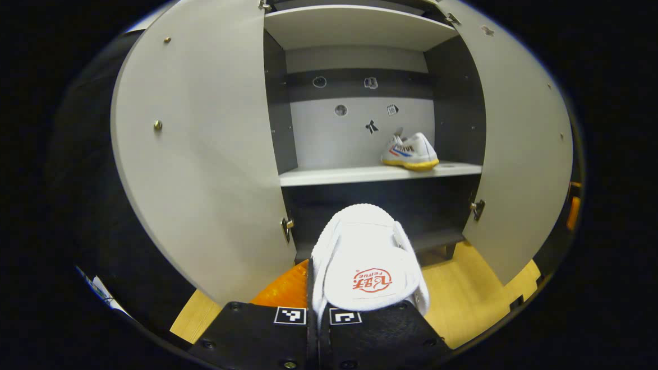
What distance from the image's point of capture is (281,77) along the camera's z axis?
1.309ft

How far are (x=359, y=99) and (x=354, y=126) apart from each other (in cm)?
10.3

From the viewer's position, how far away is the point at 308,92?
0.484m

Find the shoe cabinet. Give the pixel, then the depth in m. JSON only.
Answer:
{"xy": [358, 91], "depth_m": 0.481}

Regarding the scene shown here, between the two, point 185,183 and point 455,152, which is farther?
point 455,152

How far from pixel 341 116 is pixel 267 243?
457mm

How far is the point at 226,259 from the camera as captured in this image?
0.141 metres

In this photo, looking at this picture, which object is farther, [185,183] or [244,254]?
[244,254]

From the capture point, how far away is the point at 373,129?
0.533m

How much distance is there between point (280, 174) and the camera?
1.215ft

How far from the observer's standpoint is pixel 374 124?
1.726 feet

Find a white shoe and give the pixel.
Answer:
(366,259)

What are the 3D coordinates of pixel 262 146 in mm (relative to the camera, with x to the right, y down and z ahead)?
(-100, -66, 253)

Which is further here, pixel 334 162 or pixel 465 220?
pixel 334 162

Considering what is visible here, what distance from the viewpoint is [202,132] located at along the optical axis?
0.122m

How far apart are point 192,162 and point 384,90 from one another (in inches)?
22.17

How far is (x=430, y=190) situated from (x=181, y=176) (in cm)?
61.5

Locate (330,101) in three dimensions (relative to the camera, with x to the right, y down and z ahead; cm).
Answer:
(0.5, -29.2, 49.5)

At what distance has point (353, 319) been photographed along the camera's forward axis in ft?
0.208
